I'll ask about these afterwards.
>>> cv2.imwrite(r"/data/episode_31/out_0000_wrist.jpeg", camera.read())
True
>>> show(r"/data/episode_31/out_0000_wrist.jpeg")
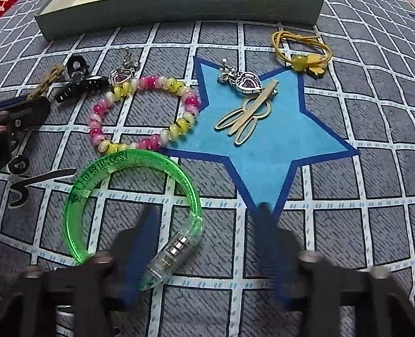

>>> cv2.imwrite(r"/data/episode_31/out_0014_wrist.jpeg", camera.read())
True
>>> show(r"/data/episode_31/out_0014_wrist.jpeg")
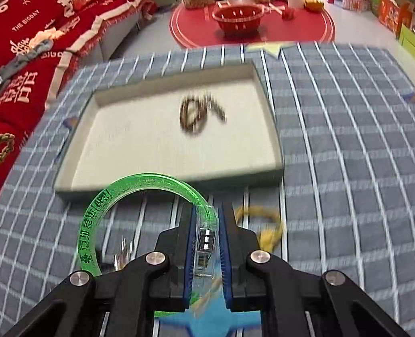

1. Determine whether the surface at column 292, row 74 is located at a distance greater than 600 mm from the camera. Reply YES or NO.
NO
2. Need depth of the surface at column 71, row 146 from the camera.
The surface at column 71, row 146 lies at roughly 333 mm from the camera.
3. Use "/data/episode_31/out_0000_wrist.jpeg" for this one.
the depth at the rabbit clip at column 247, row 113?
The depth of the rabbit clip at column 247, row 113 is 154 mm.
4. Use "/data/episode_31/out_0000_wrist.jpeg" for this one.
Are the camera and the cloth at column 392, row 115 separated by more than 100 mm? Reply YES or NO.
YES
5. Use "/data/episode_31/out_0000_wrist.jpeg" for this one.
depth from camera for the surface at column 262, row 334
Looking through the camera, the surface at column 262, row 334 is about 102 mm away.
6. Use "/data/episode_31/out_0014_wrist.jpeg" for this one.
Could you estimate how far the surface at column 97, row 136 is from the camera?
The z-distance from the camera to the surface at column 97, row 136 is 370 mm.
